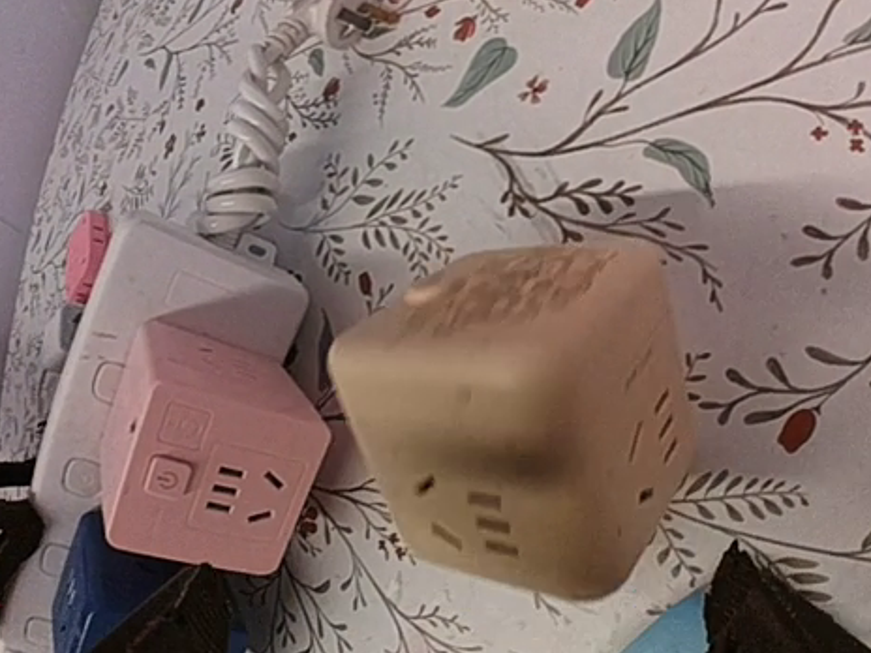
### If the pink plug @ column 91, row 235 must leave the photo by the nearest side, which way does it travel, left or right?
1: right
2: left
2

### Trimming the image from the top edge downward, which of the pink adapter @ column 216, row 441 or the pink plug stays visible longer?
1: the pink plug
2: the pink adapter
2

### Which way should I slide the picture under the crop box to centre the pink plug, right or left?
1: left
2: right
2

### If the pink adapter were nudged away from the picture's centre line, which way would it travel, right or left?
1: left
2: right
1

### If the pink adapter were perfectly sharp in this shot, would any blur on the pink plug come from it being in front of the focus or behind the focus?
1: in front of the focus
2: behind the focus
2

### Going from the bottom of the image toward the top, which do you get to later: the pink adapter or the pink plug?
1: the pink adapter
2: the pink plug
2

